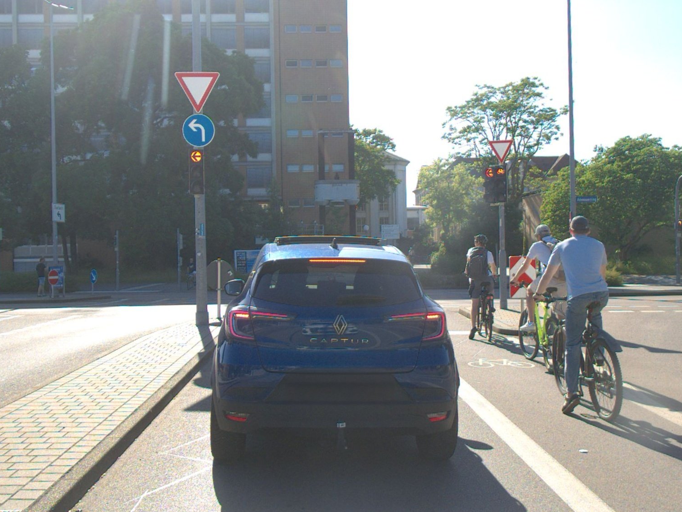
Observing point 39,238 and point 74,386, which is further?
point 39,238

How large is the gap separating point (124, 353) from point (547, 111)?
199ft

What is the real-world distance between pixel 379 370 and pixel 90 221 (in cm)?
4894

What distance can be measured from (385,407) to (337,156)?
75.7 metres

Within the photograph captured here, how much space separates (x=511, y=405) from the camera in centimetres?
738

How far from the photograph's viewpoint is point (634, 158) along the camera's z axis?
144ft

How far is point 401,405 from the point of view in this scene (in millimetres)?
4806

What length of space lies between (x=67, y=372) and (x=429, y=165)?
72.0m

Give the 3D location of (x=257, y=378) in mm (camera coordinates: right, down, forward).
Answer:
(-551, 769, 4836)

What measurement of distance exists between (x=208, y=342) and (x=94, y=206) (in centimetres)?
4039

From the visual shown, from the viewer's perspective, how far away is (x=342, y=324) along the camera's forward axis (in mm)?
4806

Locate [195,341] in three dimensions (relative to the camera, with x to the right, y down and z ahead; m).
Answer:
(-2.24, 1.24, 11.21)

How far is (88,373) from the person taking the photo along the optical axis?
27.2 feet

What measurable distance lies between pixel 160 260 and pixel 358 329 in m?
53.5

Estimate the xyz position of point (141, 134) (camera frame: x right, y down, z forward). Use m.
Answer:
(-13.76, -8.00, 50.27)

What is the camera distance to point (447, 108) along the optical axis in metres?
68.6

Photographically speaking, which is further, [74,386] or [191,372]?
[191,372]

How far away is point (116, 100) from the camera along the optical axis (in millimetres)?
49511

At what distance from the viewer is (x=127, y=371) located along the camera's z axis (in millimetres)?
8449

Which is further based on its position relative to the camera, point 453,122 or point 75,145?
point 453,122

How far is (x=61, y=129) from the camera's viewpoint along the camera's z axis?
4969cm

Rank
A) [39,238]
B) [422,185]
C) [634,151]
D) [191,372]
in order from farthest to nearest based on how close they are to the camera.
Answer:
[422,185], [39,238], [634,151], [191,372]

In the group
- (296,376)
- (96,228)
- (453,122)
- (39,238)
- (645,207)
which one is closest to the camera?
(296,376)
